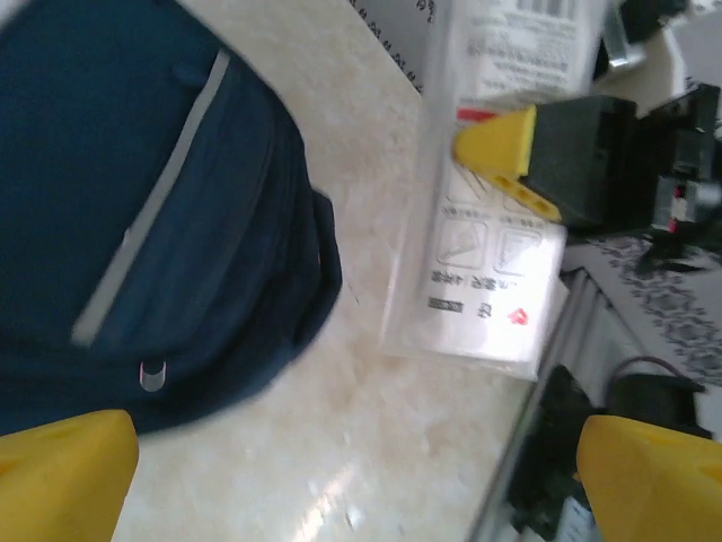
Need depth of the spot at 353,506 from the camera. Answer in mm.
~336 mm.
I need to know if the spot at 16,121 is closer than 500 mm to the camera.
Yes.
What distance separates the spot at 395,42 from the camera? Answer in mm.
~652 mm.
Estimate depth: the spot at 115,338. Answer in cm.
~23.1 cm.
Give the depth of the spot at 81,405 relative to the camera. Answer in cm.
~21.9 cm.
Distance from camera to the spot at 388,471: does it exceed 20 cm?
Yes.
